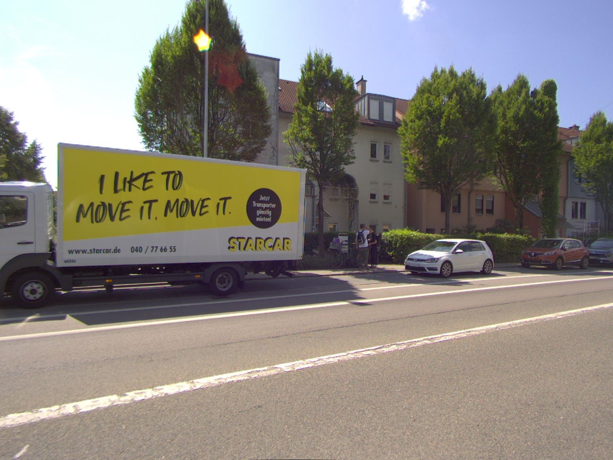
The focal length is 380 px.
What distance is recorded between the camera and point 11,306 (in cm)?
770

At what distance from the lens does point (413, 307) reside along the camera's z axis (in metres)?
7.77

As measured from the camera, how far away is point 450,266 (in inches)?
597

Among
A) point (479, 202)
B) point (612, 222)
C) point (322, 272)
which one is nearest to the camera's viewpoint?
point (322, 272)

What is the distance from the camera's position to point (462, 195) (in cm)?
3014

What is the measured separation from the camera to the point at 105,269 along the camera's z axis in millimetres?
8604

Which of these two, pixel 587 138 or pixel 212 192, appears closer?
pixel 212 192

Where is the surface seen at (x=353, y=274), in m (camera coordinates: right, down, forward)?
(1.76, 1.60, 14.26)

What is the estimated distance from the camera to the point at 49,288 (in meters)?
7.97

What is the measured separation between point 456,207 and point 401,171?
5969 mm

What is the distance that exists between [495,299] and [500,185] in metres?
19.3

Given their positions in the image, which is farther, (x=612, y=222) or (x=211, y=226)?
(x=612, y=222)

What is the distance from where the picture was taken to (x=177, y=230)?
9160 millimetres

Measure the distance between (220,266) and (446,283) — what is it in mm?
7030

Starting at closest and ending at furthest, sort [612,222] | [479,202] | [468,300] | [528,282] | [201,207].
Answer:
[468,300] → [201,207] → [528,282] → [479,202] → [612,222]

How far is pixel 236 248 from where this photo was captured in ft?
32.9

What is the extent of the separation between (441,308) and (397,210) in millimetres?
20376

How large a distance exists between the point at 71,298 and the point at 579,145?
36.7m

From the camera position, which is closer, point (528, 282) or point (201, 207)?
point (201, 207)

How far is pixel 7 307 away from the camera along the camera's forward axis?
760 centimetres

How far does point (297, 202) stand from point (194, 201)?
9.80ft

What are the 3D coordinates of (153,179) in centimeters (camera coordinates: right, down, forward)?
(-359, -114, 876)

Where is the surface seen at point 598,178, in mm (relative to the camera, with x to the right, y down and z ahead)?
(22725, -3899, 30145)
